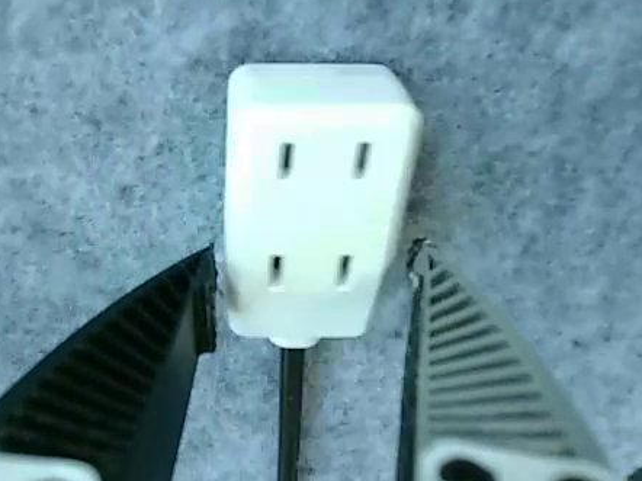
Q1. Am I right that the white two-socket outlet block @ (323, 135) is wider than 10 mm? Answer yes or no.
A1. yes

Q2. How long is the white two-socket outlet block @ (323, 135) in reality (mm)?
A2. 52

